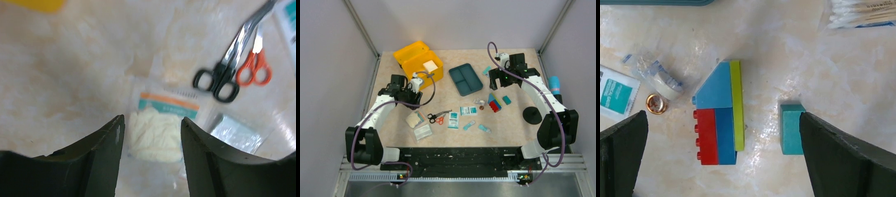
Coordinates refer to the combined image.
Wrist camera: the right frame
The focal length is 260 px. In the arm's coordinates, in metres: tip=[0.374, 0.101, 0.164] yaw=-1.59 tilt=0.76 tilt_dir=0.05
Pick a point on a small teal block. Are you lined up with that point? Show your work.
Small teal block: pixel (790, 128)
Going straight down, the gripper lands at: (732, 89)
Error right in the image ≈ 0.062 m
Error up in the image ≈ -0.044 m
Image right, in the arm's axes = (cos(yaw), sin(yaw)) = (cos(-1.59), sin(-1.59)) = (-0.019, -1.000)
Image up, in the arm's axes = (-sin(yaw), cos(yaw)) = (1.000, -0.019)
Move = error right * image right + error up * image up = 0.062 * (-0.019, -1.000) + (-0.044) * (1.000, -0.019) = (-0.045, -0.061) m
Goal = tip + move = (0.374, 0.101) + (-0.045, -0.061) = (0.329, 0.040) m
Length of the move = sqrt((-0.045)^2 + (-0.061)^2) = 0.076 m
Lined up (within 0.02 m)? 0.076 >= 0.02, so no
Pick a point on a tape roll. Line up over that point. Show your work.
Tape roll: pixel (662, 76)
Going straight down, the gripper lands at: (732, 89)
Error right in the image ≈ -0.076 m
Error up in the image ≈ 0.011 m
Image right, in the arm's axes = (cos(yaw), sin(yaw)) = (cos(-1.59), sin(-1.59)) = (-0.019, -1.000)
Image up, in the arm's axes = (-sin(yaw), cos(yaw)) = (1.000, -0.019)
Move = error right * image right + error up * image up = -0.076 * (-0.019, -1.000) + 0.011 * (1.000, -0.019) = (0.012, 0.076) m
Goal = tip + move = (0.374, 0.101) + (0.012, 0.076) = (0.386, 0.177) m
Length of the move = sqrt(0.012^2 + 0.076^2) = 0.077 m
Lined up before the move (within 0.02 m)? 0.077 >= 0.02, so no
